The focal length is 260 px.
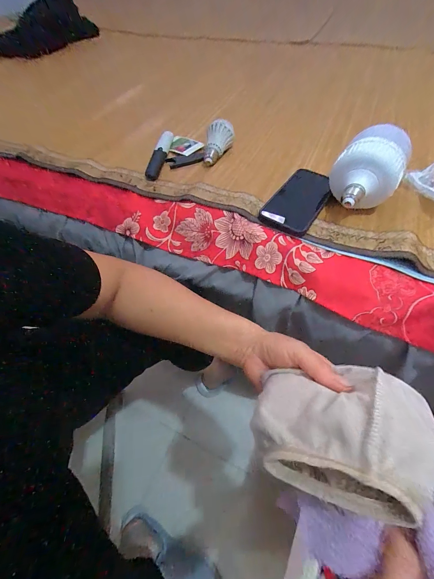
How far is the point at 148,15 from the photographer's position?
0.365 meters

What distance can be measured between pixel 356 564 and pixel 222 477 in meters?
0.526

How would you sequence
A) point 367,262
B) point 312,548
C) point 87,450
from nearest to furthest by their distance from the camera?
point 312,548, point 367,262, point 87,450

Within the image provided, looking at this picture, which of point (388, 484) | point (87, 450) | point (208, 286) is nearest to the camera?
point (388, 484)

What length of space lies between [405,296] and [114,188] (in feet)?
1.652

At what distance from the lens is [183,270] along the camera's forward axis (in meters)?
0.420

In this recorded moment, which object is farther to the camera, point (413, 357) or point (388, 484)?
point (413, 357)

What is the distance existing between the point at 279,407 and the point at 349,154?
1.187 ft

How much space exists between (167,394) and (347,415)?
621 mm

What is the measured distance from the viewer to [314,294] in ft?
1.148

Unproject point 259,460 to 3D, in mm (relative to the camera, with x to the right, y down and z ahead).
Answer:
(109, 435, 648)

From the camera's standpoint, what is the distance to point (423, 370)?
32.7 centimetres

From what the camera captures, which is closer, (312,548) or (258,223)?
(312,548)

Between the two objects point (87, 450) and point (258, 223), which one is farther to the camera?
point (87, 450)

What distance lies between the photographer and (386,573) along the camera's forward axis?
6.97 inches

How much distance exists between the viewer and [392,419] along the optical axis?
0.173 metres

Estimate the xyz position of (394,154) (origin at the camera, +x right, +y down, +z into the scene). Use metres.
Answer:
(0.240, -0.183, 0.345)

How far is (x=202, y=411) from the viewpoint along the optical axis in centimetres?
71.6

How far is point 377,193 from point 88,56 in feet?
2.541

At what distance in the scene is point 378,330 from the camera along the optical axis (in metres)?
0.333

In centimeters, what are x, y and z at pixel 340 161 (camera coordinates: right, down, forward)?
(18.3, -18.8, 37.7)

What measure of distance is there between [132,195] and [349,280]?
39.0cm

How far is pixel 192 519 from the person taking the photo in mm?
587
